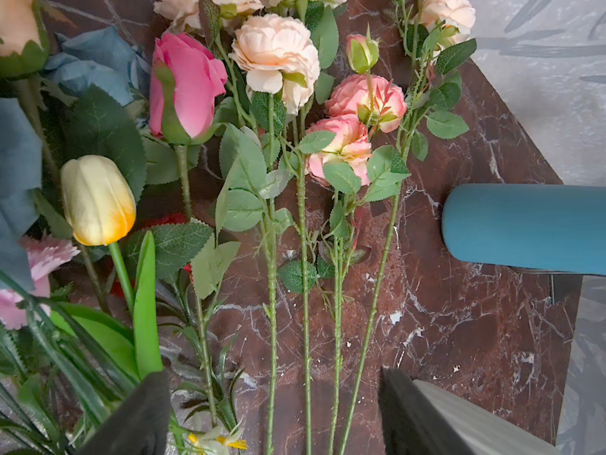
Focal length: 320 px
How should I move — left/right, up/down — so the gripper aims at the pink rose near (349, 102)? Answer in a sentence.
Relative to where the gripper currently aims, the pink rose near (349, 102) lies 2.7 in to the right and 1.3 in up.
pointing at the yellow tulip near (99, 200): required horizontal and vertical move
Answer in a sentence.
The sideways and vertical offset from the gripper's axis to the yellow tulip near (99, 200) is 3.5 in to the left and 0.7 in up.
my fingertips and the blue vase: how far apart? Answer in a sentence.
Distance from the claw tips to the blue vase is estimated at 14.7 in.
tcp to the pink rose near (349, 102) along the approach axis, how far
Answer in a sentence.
The pink rose near (349, 102) lies ahead of the gripper tips, along the gripper axis, by 9.4 in.
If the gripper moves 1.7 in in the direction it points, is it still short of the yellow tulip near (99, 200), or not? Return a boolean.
true
